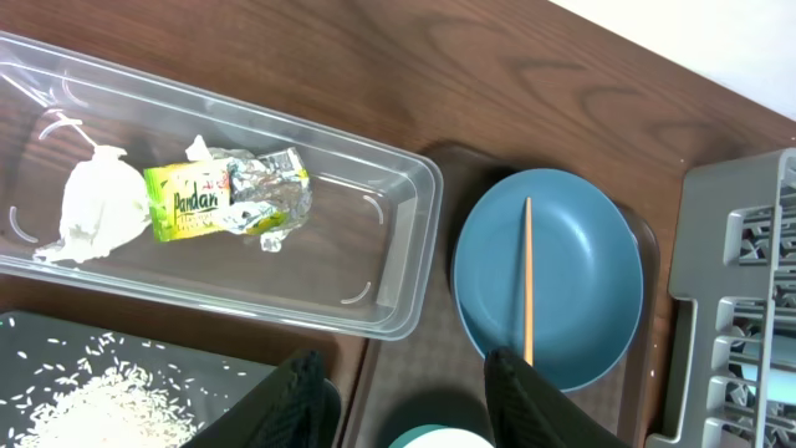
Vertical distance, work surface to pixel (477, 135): 0.0 centimeters
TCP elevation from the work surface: 26.9 centimeters
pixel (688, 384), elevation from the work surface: 3.7 centimeters
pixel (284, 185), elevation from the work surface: 7.3 centimeters
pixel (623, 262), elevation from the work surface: 3.8 centimeters
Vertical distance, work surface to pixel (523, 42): 0.0 centimeters
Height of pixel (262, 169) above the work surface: 6.0 centimeters
